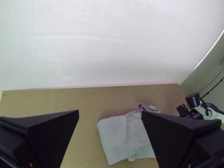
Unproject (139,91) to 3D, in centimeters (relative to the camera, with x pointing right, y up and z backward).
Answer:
(15.4, -4.3, -59.8)

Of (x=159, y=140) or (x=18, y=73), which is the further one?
(x=18, y=73)

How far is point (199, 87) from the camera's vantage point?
1284 millimetres

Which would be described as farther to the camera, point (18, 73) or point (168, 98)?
point (168, 98)

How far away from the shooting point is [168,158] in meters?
0.054

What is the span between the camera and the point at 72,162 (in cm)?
28.2

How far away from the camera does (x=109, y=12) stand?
27.6cm

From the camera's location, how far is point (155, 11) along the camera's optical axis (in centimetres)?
30.1

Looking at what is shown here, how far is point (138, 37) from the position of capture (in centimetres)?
39.0

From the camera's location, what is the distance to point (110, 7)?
26.5 centimetres

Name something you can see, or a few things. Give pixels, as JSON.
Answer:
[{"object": "t-shirt", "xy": [121, 134]}]

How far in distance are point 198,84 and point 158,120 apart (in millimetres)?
1811

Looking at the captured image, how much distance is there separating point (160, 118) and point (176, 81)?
99.5 cm

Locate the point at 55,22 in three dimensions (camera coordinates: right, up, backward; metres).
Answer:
(-0.164, 0.181, -0.244)

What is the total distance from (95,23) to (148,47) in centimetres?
26.9

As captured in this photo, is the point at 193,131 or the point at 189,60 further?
the point at 189,60

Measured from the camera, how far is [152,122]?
0.278 ft

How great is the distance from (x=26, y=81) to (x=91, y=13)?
0.384m
